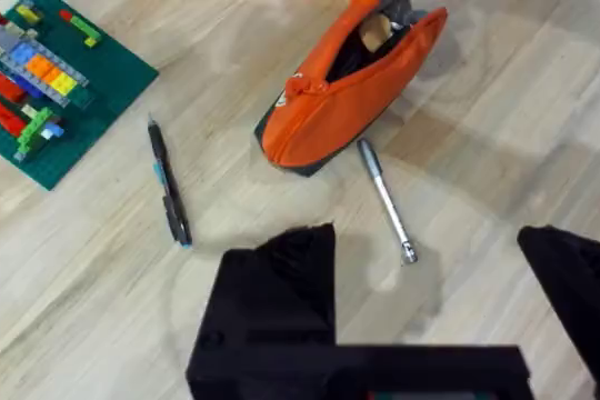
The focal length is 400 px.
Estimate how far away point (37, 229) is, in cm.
39.0
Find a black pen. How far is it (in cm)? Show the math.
Location: (162, 167)
Edges: (150, 115), (184, 247)
Size in the image = sqrt((184 - 150)^2 + (247 - 115)^2) = 136 px
Real size ≈ 14.3 cm
Depth = focal length * real size / size in the image = 400 * 14.3 / 136 = 42.1 cm
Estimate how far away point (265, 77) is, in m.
0.44
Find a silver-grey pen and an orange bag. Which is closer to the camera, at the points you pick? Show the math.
Silver-grey pen: pixel (367, 151), depth ≈ 43.1 cm
Orange bag: pixel (347, 82), depth ≈ 35.1 cm
Depths: 35.1 < 43.1
Closer to the camera: orange bag
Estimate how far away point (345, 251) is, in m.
0.42
